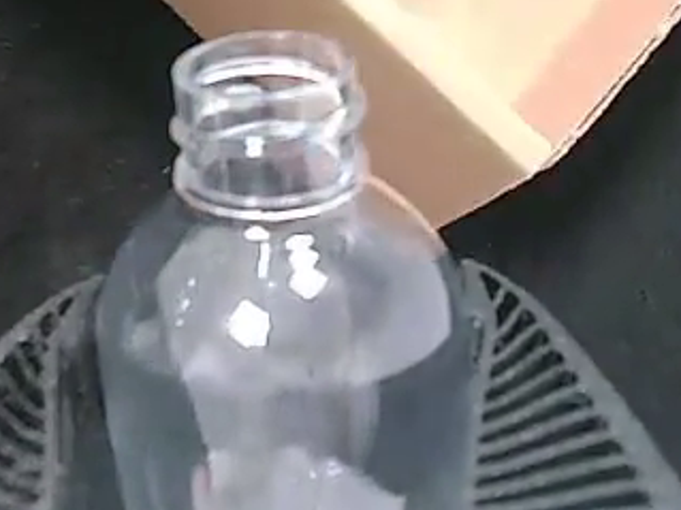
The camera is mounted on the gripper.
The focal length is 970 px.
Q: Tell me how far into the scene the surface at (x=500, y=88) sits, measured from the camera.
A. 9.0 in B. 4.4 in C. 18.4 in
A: A
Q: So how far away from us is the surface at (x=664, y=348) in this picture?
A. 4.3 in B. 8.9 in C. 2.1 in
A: B
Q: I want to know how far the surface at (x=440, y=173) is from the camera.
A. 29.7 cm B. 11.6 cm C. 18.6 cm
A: C
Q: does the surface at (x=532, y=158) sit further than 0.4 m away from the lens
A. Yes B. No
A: B
